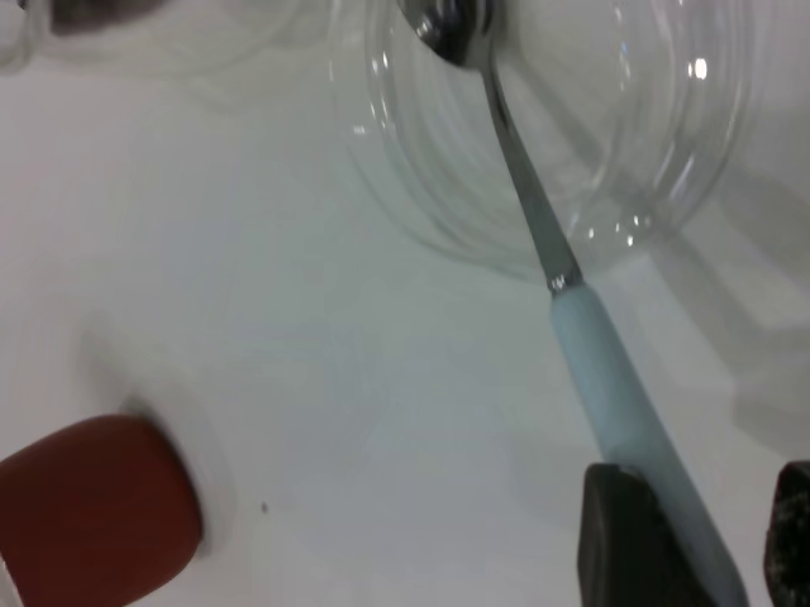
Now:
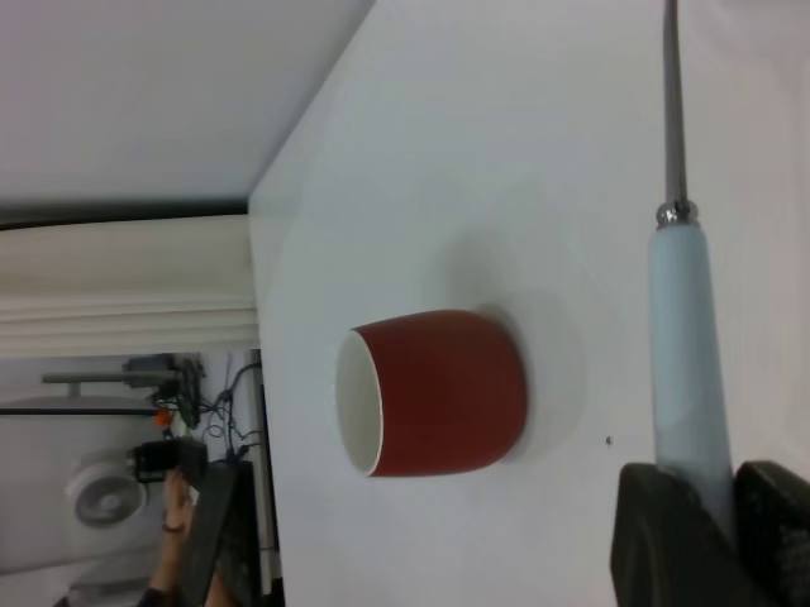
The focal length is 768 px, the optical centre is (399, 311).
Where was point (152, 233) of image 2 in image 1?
out of view
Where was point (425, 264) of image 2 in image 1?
[68, 373]
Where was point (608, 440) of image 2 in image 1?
[262, 510]
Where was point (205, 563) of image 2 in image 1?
out of view
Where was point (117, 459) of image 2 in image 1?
out of view
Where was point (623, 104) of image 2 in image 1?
[142, 162]
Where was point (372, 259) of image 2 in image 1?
[29, 381]
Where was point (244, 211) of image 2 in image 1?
out of view
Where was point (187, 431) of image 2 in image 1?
out of view
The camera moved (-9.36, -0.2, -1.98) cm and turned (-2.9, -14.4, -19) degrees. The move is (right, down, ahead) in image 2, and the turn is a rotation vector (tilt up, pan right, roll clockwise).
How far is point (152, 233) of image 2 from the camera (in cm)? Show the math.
In image 1: out of view, so can't triangulate
Depth by eye ≈ 95.8 cm
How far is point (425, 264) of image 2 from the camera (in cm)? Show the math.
In image 1: (68, 373)
Lens distortion: small
With the camera's turn undone = (68, 373) rotated by (2.9, 14.4, 19) degrees = (280, 259)
Shift in x = 280 - 425 = -145 px
Pixels from centre = 280 - 399 = -119 px
Depth = (focal length · move right - pixels from centre · move ahead) / shift = (768 · (-9.36) - (-119) · (-1.98)) / (-145) = (-7188.48 - 235.62) / (-145) = -7424.1 / (-145) = 51.2 cm
